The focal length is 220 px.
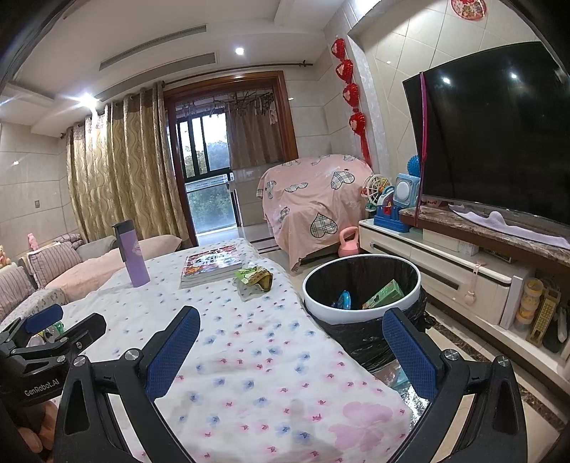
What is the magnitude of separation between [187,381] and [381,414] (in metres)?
0.223

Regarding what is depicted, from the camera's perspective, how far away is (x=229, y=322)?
0.337 m

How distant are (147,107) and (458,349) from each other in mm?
3267

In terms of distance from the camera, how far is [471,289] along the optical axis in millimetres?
635

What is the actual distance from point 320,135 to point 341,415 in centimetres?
269.9

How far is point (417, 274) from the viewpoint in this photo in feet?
1.016

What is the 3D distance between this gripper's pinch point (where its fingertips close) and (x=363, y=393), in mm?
142

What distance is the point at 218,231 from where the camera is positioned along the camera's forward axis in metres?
3.810

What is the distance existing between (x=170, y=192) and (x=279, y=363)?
236.2 centimetres

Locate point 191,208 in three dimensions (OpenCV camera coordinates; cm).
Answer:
(-177.9, -65.5, 368.4)

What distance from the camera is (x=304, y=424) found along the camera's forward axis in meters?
0.153

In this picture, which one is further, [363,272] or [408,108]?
[408,108]

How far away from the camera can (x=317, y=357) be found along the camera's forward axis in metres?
0.236

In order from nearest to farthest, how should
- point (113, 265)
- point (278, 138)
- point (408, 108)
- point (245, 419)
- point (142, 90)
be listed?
point (245, 419), point (408, 108), point (113, 265), point (142, 90), point (278, 138)

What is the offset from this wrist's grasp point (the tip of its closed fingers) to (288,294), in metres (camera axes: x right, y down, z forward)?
(-0.004, 0.053, 0.263)

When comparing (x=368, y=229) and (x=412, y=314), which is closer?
(x=412, y=314)

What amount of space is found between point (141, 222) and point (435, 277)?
2727 mm

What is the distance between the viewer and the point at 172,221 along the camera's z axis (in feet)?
7.158

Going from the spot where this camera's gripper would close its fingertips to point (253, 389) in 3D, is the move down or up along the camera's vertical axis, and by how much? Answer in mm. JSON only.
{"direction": "down", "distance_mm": 123}

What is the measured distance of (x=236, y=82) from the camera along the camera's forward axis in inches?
82.21

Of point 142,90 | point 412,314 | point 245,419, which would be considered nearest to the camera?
point 245,419

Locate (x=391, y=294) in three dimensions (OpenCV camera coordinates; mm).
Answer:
(177, 87, 346)

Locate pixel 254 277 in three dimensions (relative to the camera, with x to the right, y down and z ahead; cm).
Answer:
(-6.8, 6.3, 41.6)

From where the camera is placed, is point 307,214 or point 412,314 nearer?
point 412,314

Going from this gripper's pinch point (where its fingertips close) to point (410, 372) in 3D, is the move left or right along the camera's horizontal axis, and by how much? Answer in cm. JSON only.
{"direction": "right", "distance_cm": 5.0}

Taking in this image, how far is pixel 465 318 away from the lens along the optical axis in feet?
2.263

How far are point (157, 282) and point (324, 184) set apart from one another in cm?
145.8
